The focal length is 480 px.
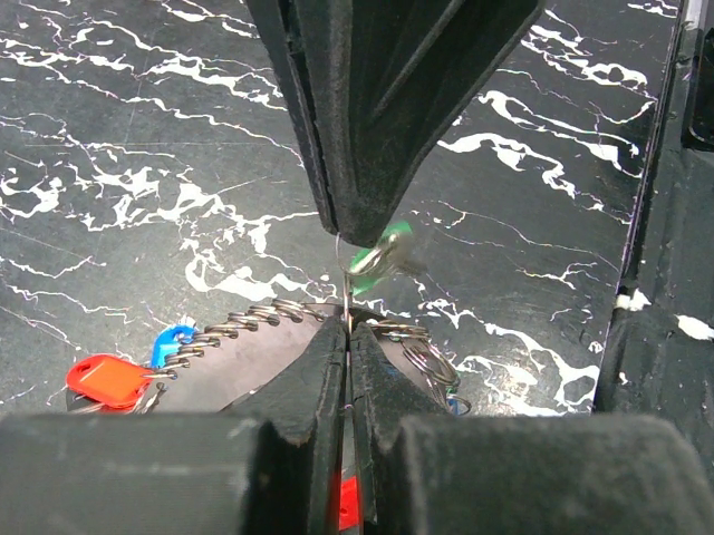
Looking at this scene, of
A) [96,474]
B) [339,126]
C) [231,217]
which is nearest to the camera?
[96,474]

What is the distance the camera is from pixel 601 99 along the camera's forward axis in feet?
1.077

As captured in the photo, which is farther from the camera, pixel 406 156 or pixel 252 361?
pixel 252 361

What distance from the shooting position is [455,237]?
0.271 metres

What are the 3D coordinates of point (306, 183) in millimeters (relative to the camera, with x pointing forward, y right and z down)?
(287, -30, -50)

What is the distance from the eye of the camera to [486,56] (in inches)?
4.60

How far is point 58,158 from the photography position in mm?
293

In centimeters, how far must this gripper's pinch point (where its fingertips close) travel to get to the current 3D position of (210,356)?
5.0

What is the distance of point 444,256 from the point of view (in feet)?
0.868

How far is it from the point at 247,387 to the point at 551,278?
17.5 cm

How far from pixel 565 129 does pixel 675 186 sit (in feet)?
0.246

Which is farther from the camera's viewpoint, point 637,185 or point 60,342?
point 637,185

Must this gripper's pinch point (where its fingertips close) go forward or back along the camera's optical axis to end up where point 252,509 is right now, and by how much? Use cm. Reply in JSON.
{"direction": "back", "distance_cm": 11.5}

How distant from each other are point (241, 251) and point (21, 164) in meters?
0.154

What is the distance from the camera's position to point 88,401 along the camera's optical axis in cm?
22.1

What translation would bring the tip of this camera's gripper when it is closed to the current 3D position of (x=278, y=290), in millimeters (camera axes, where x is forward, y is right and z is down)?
(104, -38, -7)

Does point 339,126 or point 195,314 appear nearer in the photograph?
point 339,126

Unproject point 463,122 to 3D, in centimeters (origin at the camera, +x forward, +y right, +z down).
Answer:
(31.5, 6.9, -9.5)

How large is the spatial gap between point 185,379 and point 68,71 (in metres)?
0.279

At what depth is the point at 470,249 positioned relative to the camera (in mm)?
268

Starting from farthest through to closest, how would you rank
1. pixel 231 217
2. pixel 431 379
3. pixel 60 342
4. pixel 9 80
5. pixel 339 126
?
pixel 9 80 → pixel 231 217 → pixel 60 342 → pixel 431 379 → pixel 339 126

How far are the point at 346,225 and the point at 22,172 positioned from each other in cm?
26.1

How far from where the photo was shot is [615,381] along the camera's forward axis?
0.774 ft

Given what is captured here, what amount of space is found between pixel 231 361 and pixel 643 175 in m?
0.273

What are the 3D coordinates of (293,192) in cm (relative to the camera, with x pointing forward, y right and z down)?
(28.4, -3.7, -4.4)

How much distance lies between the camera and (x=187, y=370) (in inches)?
6.53

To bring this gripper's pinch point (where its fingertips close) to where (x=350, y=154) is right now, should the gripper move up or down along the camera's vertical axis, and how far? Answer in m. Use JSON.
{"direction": "up", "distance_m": 0.046}
